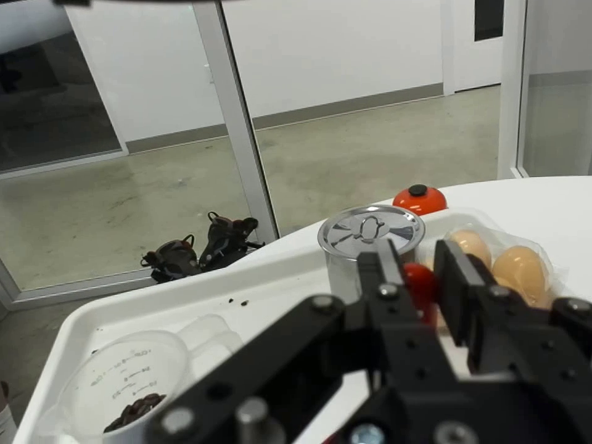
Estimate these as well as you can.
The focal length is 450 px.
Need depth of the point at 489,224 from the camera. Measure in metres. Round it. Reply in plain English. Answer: In this image, the depth of the point at 489,224 is roughly 0.5 m.
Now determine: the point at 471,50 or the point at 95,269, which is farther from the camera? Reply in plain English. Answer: Of the pair the point at 471,50 and the point at 95,269, the one farther out is the point at 471,50.
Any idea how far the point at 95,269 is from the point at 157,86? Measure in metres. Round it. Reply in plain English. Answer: The distance of the point at 95,269 from the point at 157,86 is about 1.1 m.
